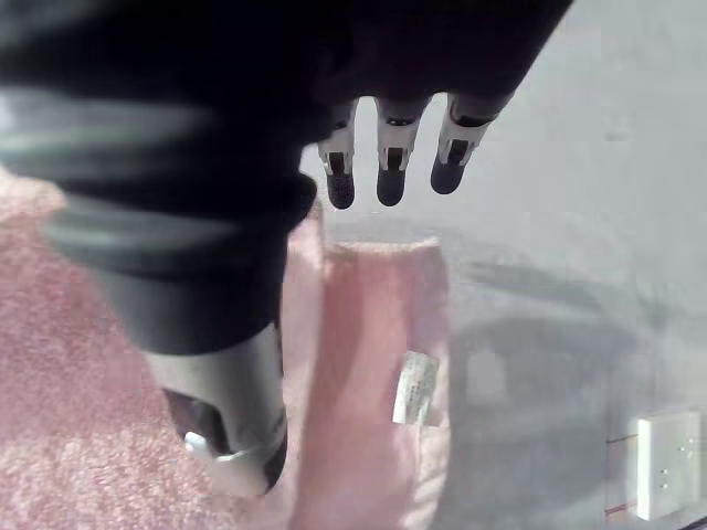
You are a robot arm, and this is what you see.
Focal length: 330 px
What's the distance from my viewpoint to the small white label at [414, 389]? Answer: 17.8 cm
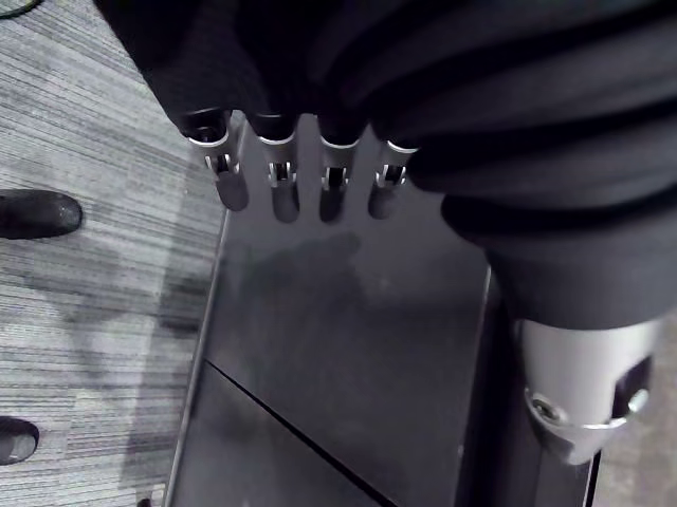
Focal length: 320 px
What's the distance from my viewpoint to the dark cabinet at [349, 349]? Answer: 18.9 cm
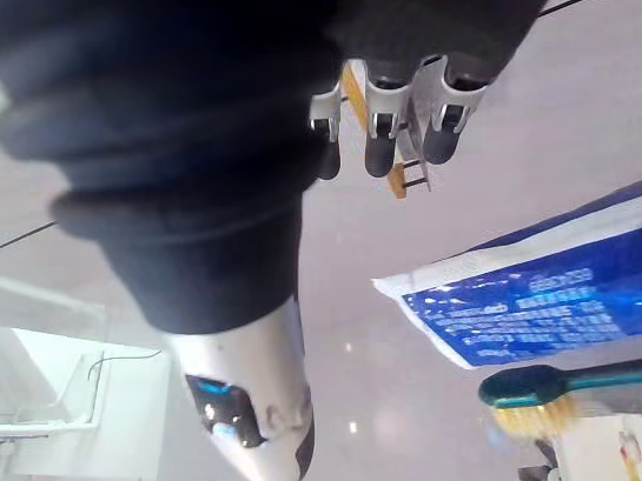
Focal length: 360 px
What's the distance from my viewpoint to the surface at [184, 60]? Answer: 4.5 cm
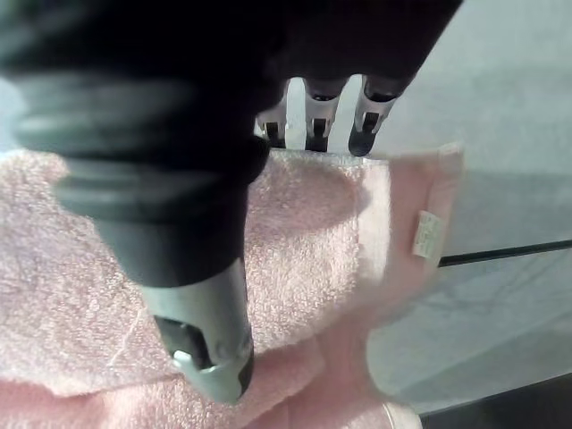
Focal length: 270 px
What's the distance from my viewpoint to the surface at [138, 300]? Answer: 10.0 cm
